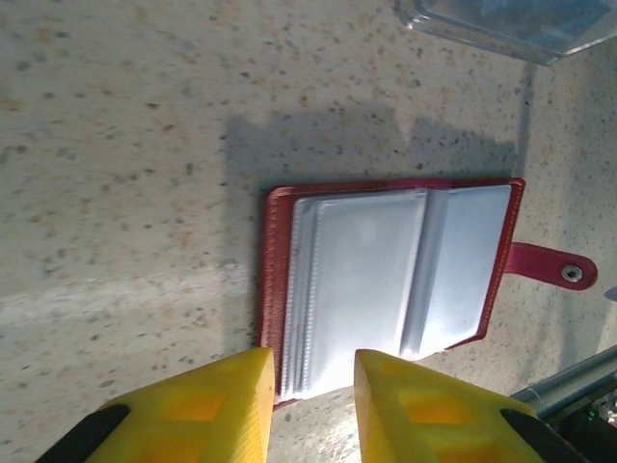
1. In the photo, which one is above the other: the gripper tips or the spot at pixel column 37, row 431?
the gripper tips
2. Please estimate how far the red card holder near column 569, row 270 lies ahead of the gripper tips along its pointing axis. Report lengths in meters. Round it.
0.12 meters
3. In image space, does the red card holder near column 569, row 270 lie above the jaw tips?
yes
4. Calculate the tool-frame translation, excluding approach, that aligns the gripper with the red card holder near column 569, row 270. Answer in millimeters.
right 150 millimeters; down 47 millimeters
